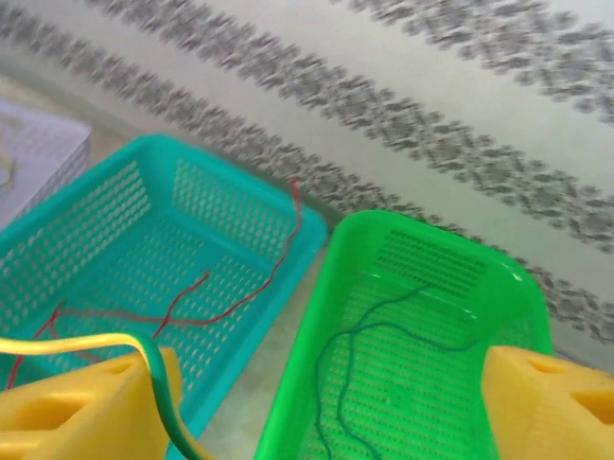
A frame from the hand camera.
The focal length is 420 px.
side-to-side offset of the teal basket at <54, 239> from fingertips
Roughly is fine. Don't use digits.
Answer:
Left twenty-nine centimetres
Along the approach vector, what's the offset from the TCP to the green basket at <351, 249>? Roughly is fine. Don't use digits.
Answer:
Thirty-eight centimetres
So how far away from us is the teal basket at <54, 239> in this picture? Roughly is fine. Don't use digits.
Answer:
Forty-three centimetres
Check: the green basket at <351, 249> lies to the left of the end effector? (yes/no)
Answer:
No
